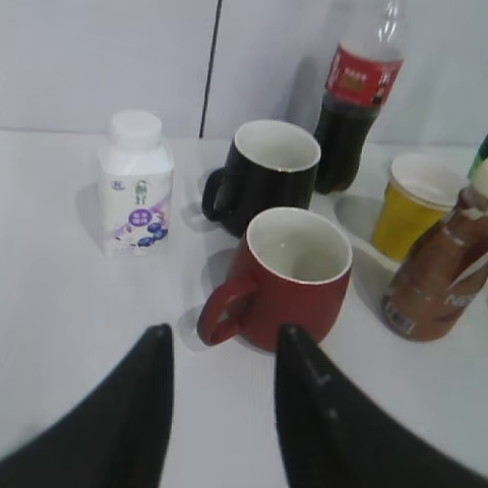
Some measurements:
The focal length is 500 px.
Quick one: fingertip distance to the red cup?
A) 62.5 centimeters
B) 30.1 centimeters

B

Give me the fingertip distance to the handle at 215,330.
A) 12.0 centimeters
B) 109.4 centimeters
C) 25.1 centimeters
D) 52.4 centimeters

C

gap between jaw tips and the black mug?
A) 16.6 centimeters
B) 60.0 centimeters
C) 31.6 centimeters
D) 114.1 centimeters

C

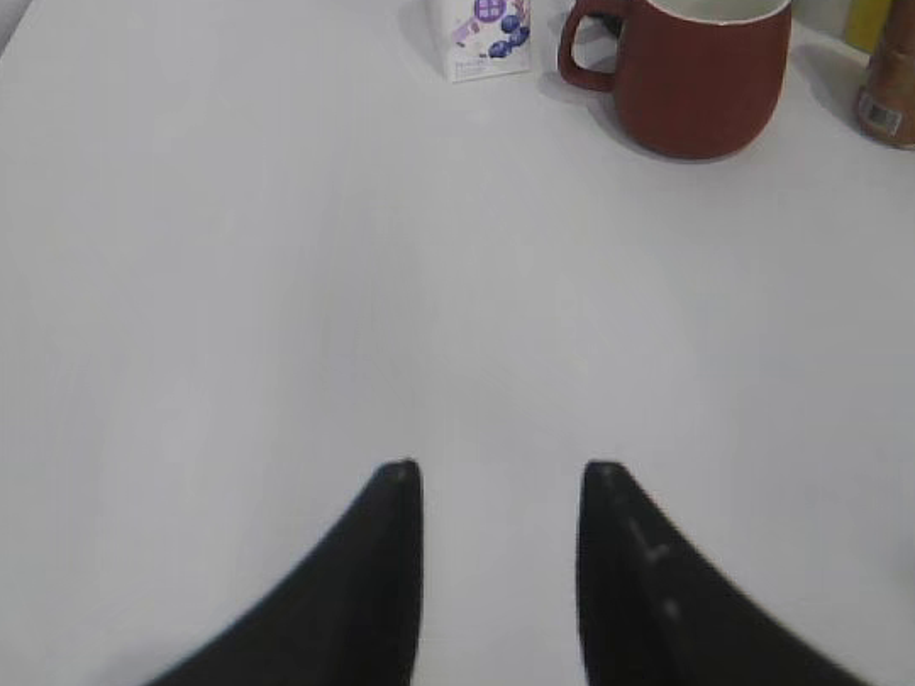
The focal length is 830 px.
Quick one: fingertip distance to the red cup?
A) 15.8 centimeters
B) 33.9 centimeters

B

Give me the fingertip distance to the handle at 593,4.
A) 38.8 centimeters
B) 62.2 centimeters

A

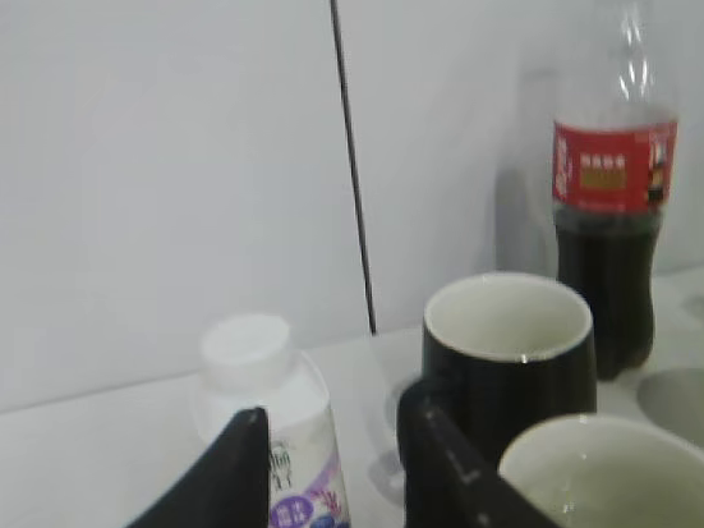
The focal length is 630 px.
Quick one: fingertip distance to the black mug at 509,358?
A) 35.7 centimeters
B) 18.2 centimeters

B

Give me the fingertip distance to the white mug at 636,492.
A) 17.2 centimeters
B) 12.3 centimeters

A

